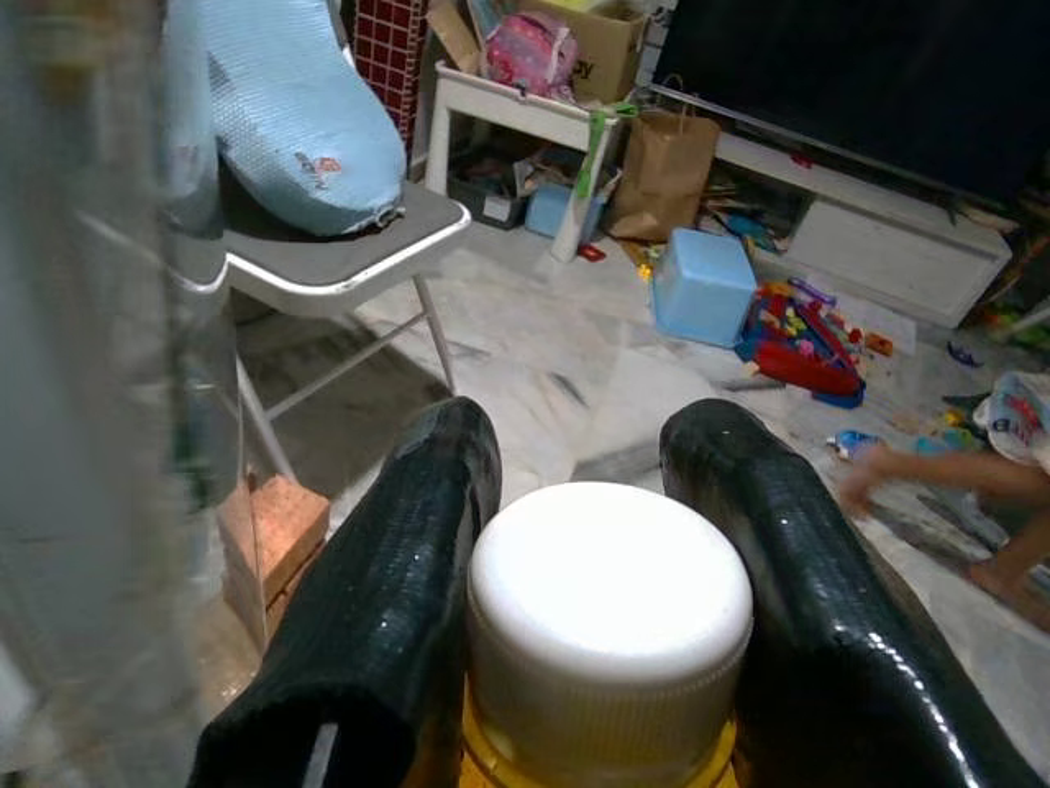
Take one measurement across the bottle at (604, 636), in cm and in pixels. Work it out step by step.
Real size ≈ 2.6 cm
Edge pixels: (467, 632), (747, 642)
Apparent size = √((747 − 467)² + (642 − 632)²) = 280 px
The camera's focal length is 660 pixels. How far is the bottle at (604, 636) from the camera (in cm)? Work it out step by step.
Depth = focal length × real size ÷ apparent size = 660 × 2.6 ÷ 280 = 6.1 cm
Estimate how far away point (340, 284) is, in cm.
85.6
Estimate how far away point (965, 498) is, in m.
1.443
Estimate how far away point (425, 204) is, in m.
1.061
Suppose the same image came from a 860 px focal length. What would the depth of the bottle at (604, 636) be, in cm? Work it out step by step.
Depth = focal length × real size ÷ apparent size = 860 × 2.6 ÷ 280 = 8.0 cm
